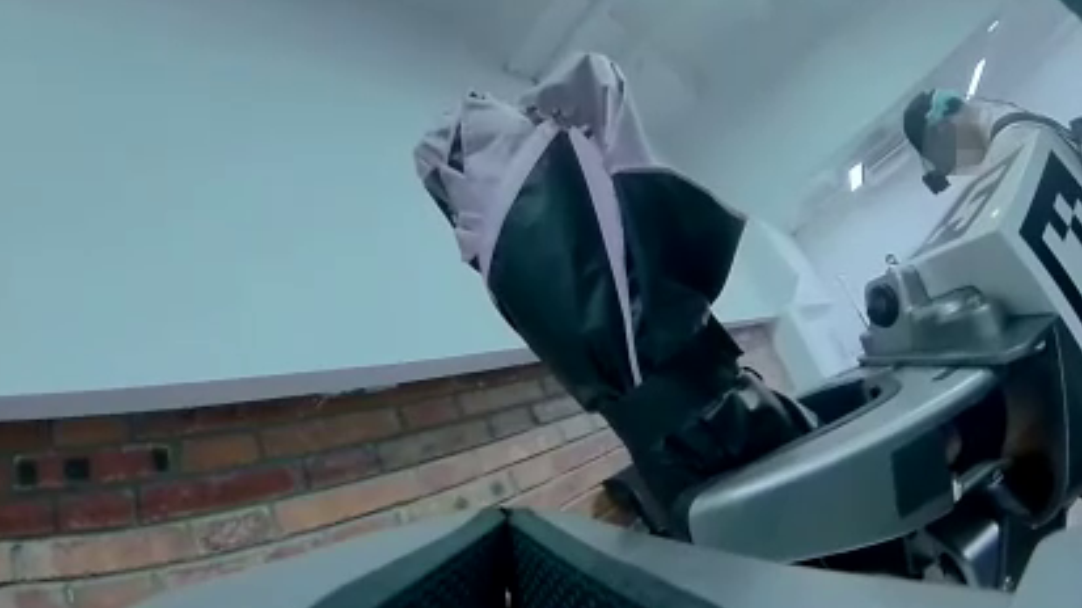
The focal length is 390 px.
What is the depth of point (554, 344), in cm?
13.3
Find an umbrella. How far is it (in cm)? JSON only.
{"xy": [598, 250], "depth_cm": 12.0}
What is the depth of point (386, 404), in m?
0.685
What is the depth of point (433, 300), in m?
0.707
